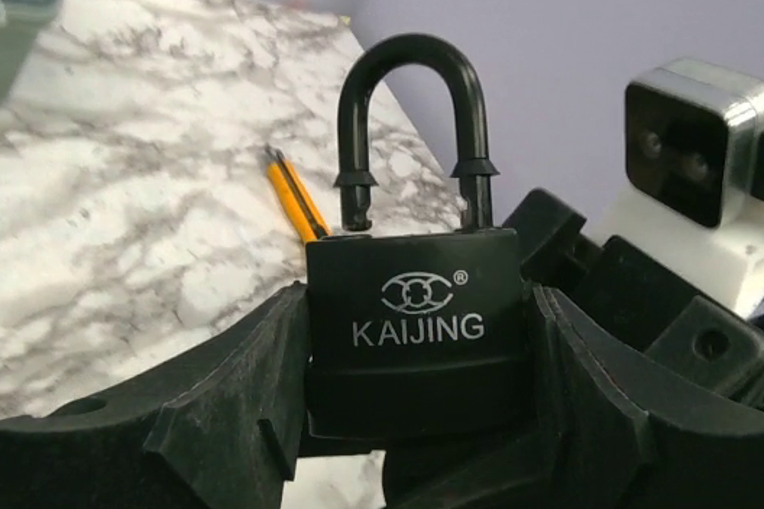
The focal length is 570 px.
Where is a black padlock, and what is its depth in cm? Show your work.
Pixel: (420, 346)
Opposite edges: (327, 237), (515, 236)
Size in the image = sqrt((515 - 327)^2 + (237 - 236)^2) = 188 px
Physical size: about 4.5 cm
Distance = focal length * physical size / size in the image = 570 * 4.5 / 188 = 13.6 cm
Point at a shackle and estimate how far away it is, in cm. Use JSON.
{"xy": [407, 49], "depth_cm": 14.9}
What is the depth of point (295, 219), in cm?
55.0
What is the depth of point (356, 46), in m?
0.839
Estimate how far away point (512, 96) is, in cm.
74.2
